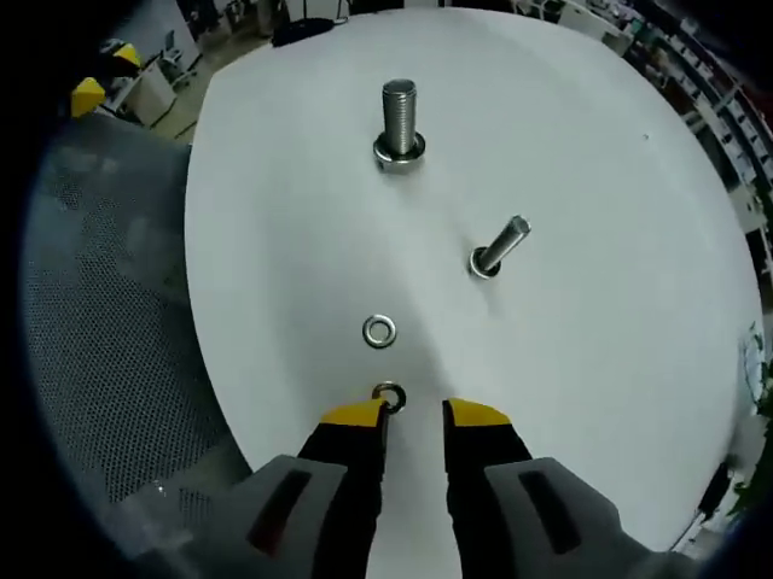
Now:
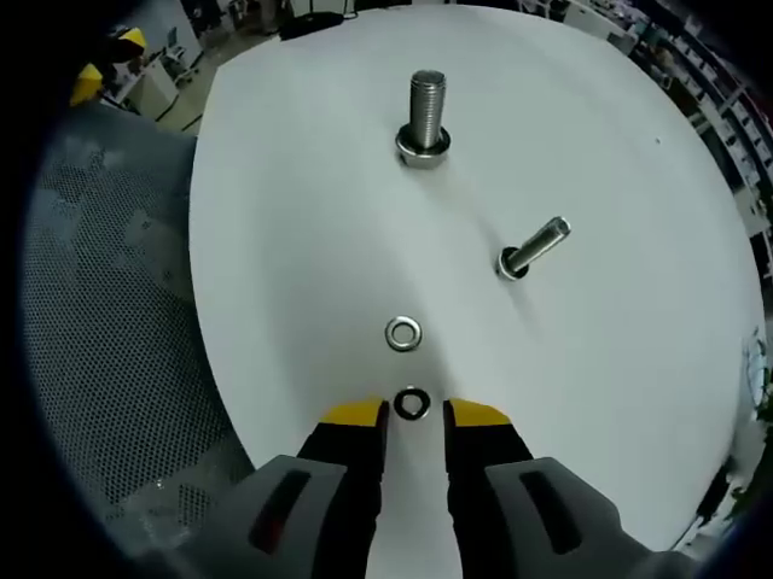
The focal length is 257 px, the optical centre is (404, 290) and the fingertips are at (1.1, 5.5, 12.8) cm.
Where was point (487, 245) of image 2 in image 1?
[460, 246]
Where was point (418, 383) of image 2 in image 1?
[394, 379]
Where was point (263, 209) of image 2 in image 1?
[253, 214]
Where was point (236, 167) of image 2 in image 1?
[228, 173]
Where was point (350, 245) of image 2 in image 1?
[332, 248]
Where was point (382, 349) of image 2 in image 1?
[360, 346]
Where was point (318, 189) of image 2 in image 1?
[302, 196]
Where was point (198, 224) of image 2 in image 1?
[193, 228]
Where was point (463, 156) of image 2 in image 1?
[439, 159]
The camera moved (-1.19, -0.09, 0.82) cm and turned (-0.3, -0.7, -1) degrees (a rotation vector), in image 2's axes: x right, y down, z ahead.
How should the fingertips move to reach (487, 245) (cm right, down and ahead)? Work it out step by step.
In image 1: (460, 246)
Lens distortion: too large to triangulate
Estimated depth ≈ 14.6 cm
Right of the camera ≈ 4.9 cm
Down from the camera ≈ -2.7 cm
From the fingertips = (right, down, depth) - fingertips = (4.9, -2.7, 14.6) - (1.1, 5.5, 12.8) = (3.8, -8.2, 1.8) cm
Between the fingers? no
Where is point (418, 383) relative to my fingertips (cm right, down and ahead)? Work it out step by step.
In image 1: (394, 379)
Lens distortion: small
Without the rotation = (394, 379) rotated by (0.3, 0.7, 1) degrees = (396, 377)
Parallax in x = 396 - 418 = -22 px
Pixels from centre = 396 - 404 = -8 px
Depth = (focal length * move right - pixels from centre * move ahead) / parallax = (257 * (-1.19) - (-8) * 0.82) / (-22) = (-305.83 - (-6.56)) / (-22) = -299.27 / (-22) = 13.6 cm
Right of the camera ≈ 0.7 cm
Down from the camera ≈ 5.2 cm
From the fingertips = (right, down, depth) - fingertips = (0.7, 5.2, 13.6) - (1.1, 5.5, 12.8) = (-0.4, -0.3, 0.8) cm
Between the fingers? maybe
